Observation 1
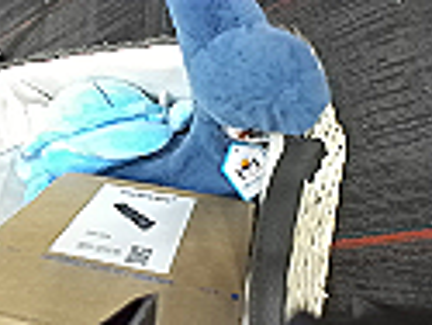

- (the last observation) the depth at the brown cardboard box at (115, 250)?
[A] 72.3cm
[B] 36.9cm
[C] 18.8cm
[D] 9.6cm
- [C]
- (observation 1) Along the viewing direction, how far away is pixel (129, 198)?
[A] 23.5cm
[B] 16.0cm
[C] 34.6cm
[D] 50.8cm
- [A]
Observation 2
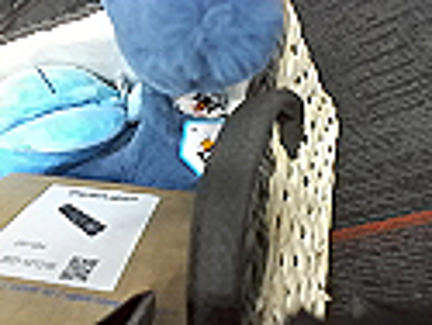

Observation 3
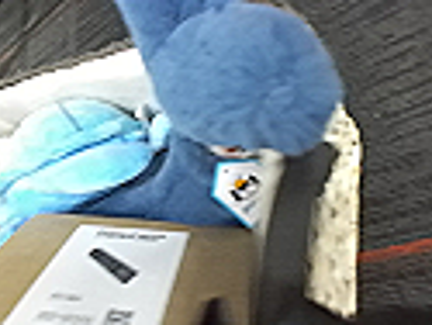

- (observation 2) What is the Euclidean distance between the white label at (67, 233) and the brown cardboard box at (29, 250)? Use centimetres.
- 1.9cm
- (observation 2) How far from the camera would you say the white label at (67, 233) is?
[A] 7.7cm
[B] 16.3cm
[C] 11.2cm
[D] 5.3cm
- [B]
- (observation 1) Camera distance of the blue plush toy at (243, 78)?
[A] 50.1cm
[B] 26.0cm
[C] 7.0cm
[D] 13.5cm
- [D]
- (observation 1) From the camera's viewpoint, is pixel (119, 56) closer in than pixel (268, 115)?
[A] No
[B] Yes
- [A]
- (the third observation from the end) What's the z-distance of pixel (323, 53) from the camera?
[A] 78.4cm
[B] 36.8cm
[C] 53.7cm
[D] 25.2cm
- [B]
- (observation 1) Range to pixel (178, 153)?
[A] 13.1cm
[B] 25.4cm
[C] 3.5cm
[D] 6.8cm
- [B]
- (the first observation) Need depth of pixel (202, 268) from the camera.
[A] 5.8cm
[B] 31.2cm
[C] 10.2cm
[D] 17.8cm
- [D]
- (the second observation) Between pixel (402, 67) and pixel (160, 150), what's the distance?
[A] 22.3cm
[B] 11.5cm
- [A]
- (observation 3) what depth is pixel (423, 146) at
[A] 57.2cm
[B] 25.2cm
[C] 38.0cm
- [B]
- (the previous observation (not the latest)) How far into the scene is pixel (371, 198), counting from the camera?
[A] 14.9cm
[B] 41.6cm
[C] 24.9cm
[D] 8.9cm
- [C]
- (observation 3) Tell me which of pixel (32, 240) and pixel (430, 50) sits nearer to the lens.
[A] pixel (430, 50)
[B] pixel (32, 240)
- [B]
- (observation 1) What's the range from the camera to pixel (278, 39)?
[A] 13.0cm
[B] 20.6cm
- [A]
